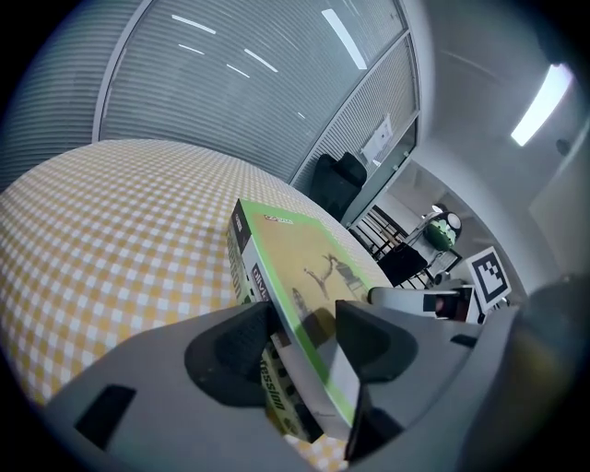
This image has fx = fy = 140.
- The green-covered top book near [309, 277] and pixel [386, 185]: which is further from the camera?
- Pixel [386, 185].
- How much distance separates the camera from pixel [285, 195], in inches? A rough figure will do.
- 19 inches.
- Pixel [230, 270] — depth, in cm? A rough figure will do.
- 16 centimetres.
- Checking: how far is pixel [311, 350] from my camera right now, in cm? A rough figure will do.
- 7 centimetres.
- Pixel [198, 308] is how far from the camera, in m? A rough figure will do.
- 0.11 metres.
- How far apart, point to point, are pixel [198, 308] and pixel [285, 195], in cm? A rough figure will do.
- 44 centimetres.
